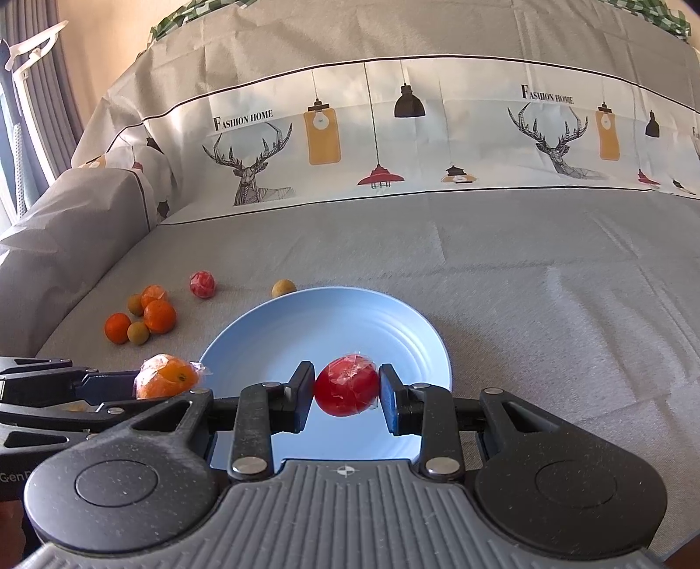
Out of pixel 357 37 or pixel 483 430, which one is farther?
pixel 357 37

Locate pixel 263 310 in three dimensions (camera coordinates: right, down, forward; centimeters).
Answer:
(-7.5, 1.5, 29.5)

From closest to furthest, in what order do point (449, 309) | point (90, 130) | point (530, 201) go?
point (449, 309), point (530, 201), point (90, 130)

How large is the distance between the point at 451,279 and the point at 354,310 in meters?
0.110

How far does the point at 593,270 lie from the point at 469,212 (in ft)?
0.620

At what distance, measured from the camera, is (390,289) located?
330 millimetres

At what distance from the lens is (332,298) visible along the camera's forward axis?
301mm

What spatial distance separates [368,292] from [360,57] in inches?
18.68

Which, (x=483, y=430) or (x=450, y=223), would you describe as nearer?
(x=483, y=430)

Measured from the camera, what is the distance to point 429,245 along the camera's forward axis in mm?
379

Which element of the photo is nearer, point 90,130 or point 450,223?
point 450,223

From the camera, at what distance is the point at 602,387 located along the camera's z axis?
19.4 centimetres

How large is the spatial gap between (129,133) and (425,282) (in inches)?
27.43

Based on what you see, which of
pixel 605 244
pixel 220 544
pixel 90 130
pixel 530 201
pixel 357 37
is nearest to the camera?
pixel 220 544

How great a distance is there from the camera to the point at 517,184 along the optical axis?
47.0 centimetres

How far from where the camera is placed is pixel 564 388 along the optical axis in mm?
206

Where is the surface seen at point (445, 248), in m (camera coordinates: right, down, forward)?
(0.117, -0.053, 0.369)

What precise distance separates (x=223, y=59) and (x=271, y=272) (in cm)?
47.9

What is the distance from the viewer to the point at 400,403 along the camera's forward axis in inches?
3.89

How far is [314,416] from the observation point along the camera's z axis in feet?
0.753

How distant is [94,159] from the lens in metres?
0.515

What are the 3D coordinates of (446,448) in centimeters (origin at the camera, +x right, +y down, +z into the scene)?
(2.2, 3.3, 6.2)

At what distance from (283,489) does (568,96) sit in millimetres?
749
